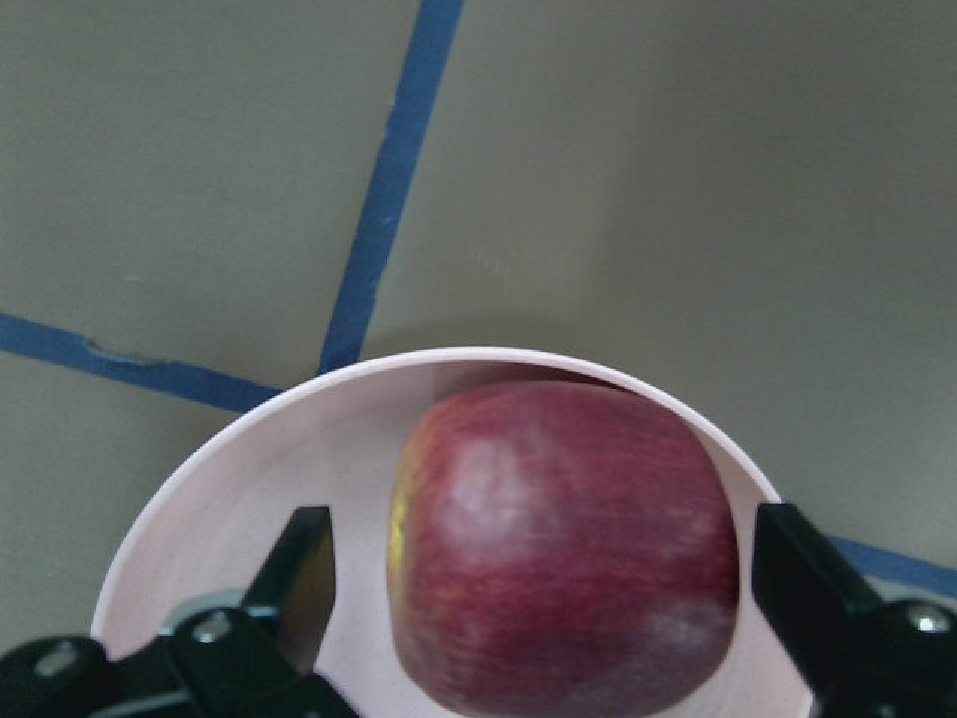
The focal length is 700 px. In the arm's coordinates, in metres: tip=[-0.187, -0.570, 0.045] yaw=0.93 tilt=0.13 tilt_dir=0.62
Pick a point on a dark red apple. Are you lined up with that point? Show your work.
Dark red apple: pixel (562, 546)
Where the gripper would land: (541, 526)
Offset right in the image: about 0.000 m
Offset up in the image: about 0.009 m (measured parallel to the ground, though from here the point appears below the landing spot)
Image right, in the arm's axes = (cos(yaw), sin(yaw)) = (cos(0.93), sin(0.93)) = (0.598, 0.802)
Image up, in the arm's axes = (-sin(yaw), cos(yaw)) = (-0.802, 0.598)
Move = offset right * image right + offset up * image up = 0.000 * (0.598, 0.802) + 0.009 * (-0.802, 0.598) = (-0.007, 0.005) m
Target = tip + move = (-0.187, -0.570) + (-0.007, 0.005) = (-0.194, -0.565) m
Distance to move = sqrt((-0.007)^2 + 0.005^2) = 0.009 m
Lined up (within 0.02 m)? 0.009 < 0.02, so yes
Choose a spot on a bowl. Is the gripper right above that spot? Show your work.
Bowl: pixel (323, 442)
Where the gripper would land: (541, 526)
Offset right in the image: about -0.052 m
Offset up in the image: about 0.011 m
Image right, in the arm's axes = (cos(yaw), sin(yaw)) = (cos(0.93), sin(0.93)) = (0.598, 0.802)
Image up, in the arm's axes = (-sin(yaw), cos(yaw)) = (-0.802, 0.598)
Move = offset right * image right + offset up * image up = -0.052 * (0.598, 0.802) + 0.011 * (-0.802, 0.598) = (-0.040, -0.035) m
Target = tip + move = (-0.187, -0.570) + (-0.040, -0.035) = (-0.227, -0.605) m
Distance to move = sqrt((-0.040)^2 + (-0.035)^2) = 0.053 m
Lined up (within 0.02 m)? 0.053 >= 0.02, so no
